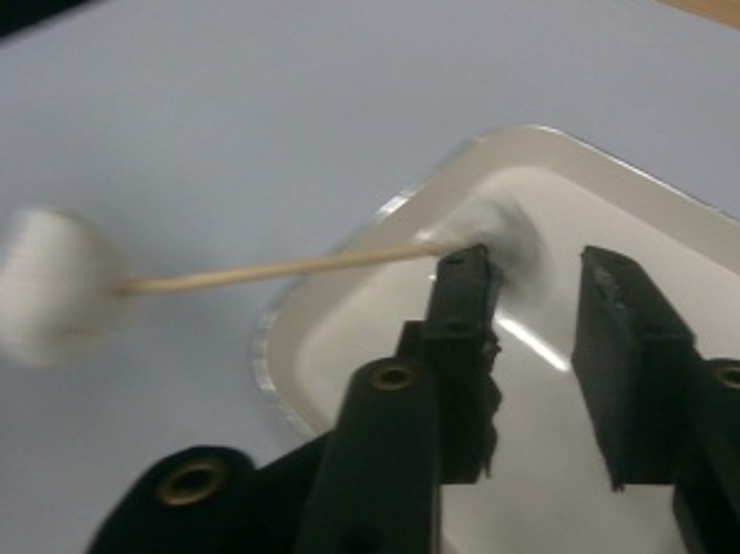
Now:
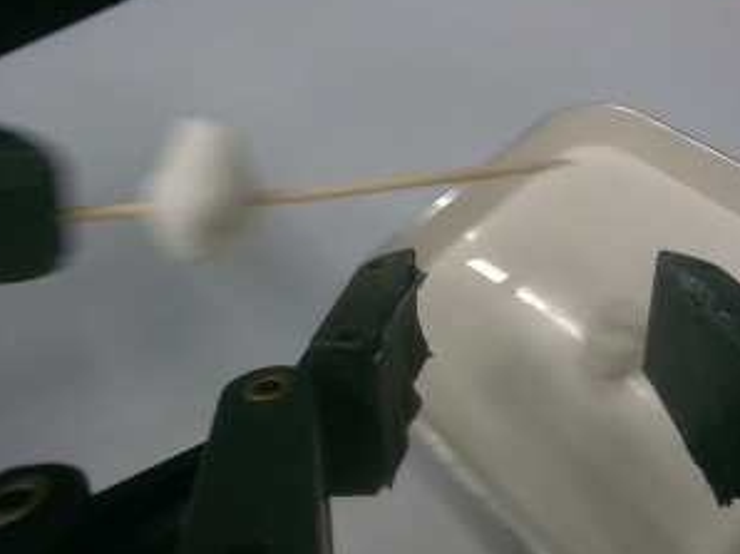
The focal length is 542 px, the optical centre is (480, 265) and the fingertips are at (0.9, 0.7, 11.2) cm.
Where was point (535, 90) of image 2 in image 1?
[465, 111]
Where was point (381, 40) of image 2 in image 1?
[315, 62]
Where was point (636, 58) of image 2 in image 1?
[566, 78]
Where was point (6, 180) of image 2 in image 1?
out of view
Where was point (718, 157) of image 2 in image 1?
[643, 177]
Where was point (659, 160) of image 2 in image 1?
[586, 179]
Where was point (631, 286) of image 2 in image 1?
[566, 288]
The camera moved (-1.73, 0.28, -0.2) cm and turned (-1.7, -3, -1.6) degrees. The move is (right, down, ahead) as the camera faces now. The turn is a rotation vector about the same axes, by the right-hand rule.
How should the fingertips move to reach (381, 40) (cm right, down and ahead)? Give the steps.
In image 1: (315, 62)
Lens distortion: small
Without the rotation = (315, 62) rotated by (1.7, 3, 1.6) degrees = (350, 42)
Shift in x = 350 - 381 = -31 px
Pixels from centre = 350 - 480 = -130 px
Depth = (focal length × move right - pixels from centre × move ahead) / shift = (542 × (-1.73) - (-130) × (-0.2)) / (-31) = (-937.66 - 26) / (-31) = -963.66 / (-31) = 31.1 cm
Right of the camera = (x - centre x) × depth / focal length = (381 - 480) × 31.1 / 542 = -5.7 cm
Down from the camera = (y - centre y) × depth / focal length = (40 - 265) × 31.1 / 542 = -12.9 cm
From the fingertips = (right, down, depth) - fingertips = (-5.7, -12.9, 31.1) - (0.9, 0.7, 11.2) = (-6.6, -13.6, 19.9) cm
Is that point where the fingertips would close? no
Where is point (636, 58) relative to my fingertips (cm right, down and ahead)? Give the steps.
In image 1: (566, 78)
Lens distortion: small
Without the rotation = (566, 78) rotated by (1.7, 3, 1.6) degrees = (602, 61)
Shift in x = 602 - 636 = -34 px
Pixels from centre = 602 - 480 = 122 px
Depth = (focal length × move right - pixels from centre × move ahead) / shift = (542 × (-1.73) - 122 × (-0.2)) / (-34) = (-937.66 - (-24.4)) / (-34) = -913.26 / (-34) = 26.9 cm
Right of the camera = (x - centre x) × depth / focal length = (636 - 480) × 26.9 / 542 = 7.7 cm
Down from the camera = (y - centre y) × depth / focal length = (58 - 265) × 26.9 / 542 = -10.3 cm
From the fingertips = (right, down, depth) - fingertips = (7.7, -10.3, 26.9) - (0.9, 0.7, 11.2) = (6.8, -11.0, 15.7) cm
Is that point where the fingertips would close? no
